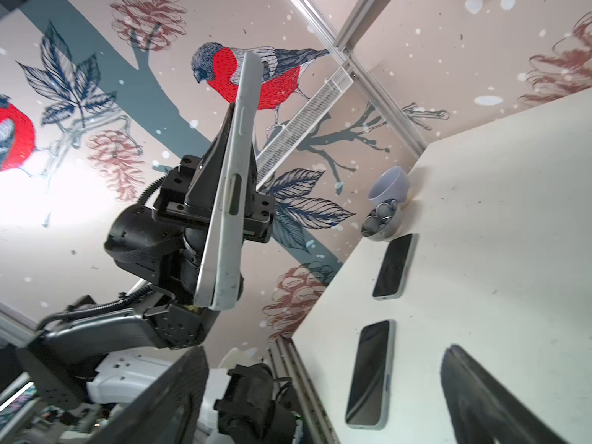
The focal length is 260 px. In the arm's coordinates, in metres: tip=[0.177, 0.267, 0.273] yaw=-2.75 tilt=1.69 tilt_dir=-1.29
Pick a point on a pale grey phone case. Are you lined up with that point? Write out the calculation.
Pale grey phone case: pixel (233, 175)
Spot straight below the gripper: below the image
Error right in the image ≈ 0.003 m
Error up in the image ≈ 0.058 m
Image right, in the arm's axes = (cos(yaw), sin(yaw)) = (cos(-2.75), sin(-2.75)) = (-0.924, -0.382)
Image up, in the arm's axes = (-sin(yaw), cos(yaw)) = (0.382, -0.924)
Move = error right × image right + error up × image up = 0.003 × (-0.924, -0.382) + 0.058 × (0.382, -0.924) = (0.019, -0.055) m
Target = tip + move = (0.177, 0.267) + (0.019, -0.055) = (0.196, 0.212) m
Distance to move = √(0.019² + (-0.055)²) = 0.058 m
Lined up (within 0.02 m)? 0.058 ≥ 0.02, so no
